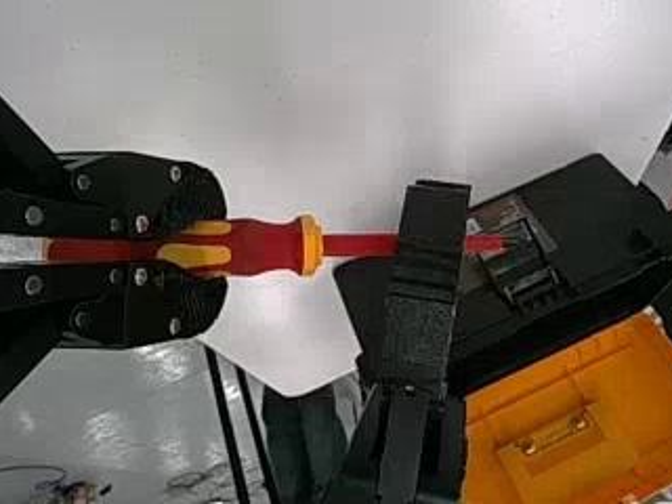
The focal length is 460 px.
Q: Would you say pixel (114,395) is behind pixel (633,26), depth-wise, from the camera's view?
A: yes
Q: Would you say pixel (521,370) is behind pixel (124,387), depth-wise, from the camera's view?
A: no
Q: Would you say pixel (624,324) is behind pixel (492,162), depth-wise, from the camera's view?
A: yes
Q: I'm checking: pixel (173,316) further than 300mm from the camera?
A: no
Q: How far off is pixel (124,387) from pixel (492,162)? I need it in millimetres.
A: 2134
